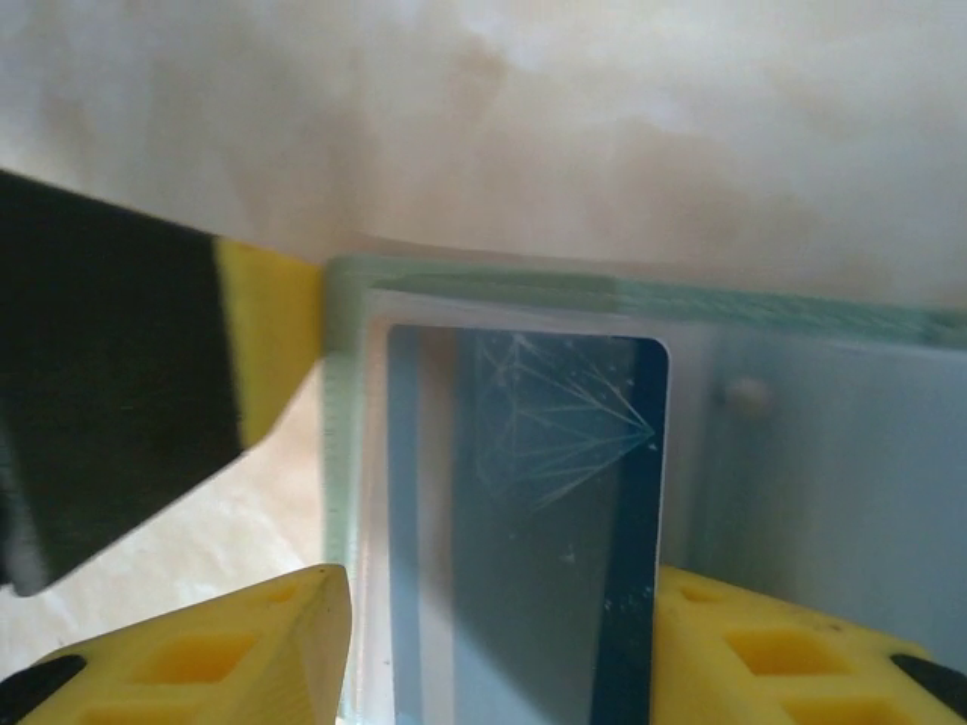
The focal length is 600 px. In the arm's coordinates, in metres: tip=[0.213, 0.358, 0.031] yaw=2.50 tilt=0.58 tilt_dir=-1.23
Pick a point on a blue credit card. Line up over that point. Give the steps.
Blue credit card: at (523, 499)
Spot straight below the gripper: (520, 561)
Gap right in the picture: about 0.000 m
Gap up in the picture: about 0.011 m
Picture right, in the arm's axes = (cos(yaw), sin(yaw)) = (cos(2.50), sin(2.50)) = (-0.801, 0.598)
Picture up, in the arm's axes = (-sin(yaw), cos(yaw)) = (-0.598, -0.801)
Move = gap right * picture right + gap up * picture up = 0.000 * (-0.801, 0.598) + 0.011 * (-0.598, -0.801) = (-0.007, -0.009) m
Goal = tip + move = (0.213, 0.358) + (-0.007, -0.009) = (0.206, 0.349) m
Distance to move = sqrt((-0.007)^2 + (-0.009)^2) = 0.011 m
Lined up already (within 0.02 m)? 0.011 < 0.02, so yes
